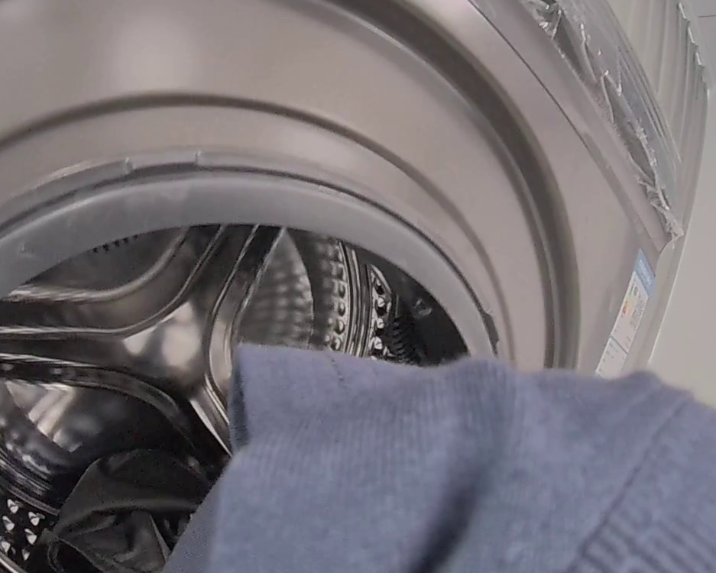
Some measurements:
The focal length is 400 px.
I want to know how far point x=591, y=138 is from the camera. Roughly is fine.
0.20 m

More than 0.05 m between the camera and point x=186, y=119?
yes

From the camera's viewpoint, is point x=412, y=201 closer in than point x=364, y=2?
no

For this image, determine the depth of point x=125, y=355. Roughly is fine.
0.36 m

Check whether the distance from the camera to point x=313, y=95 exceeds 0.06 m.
yes

